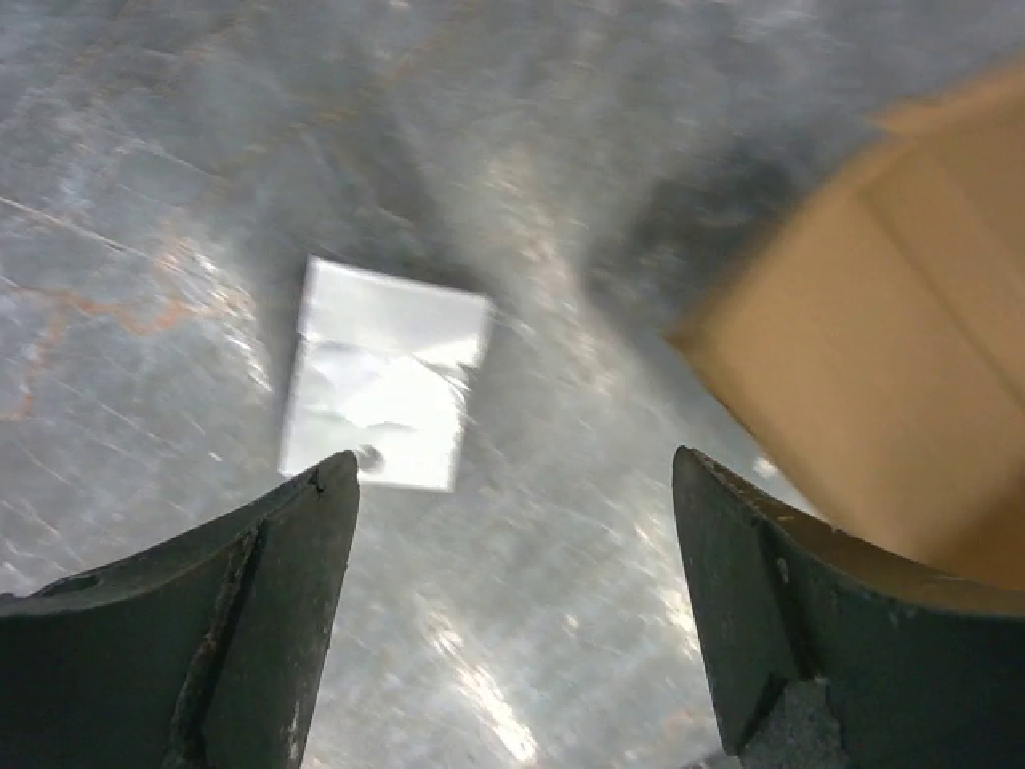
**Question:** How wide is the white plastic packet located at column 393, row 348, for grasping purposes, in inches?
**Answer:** 2.1 inches.

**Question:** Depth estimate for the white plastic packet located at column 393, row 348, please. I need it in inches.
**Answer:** 7.4 inches.

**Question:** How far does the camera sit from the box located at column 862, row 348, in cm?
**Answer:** 20.7 centimeters.

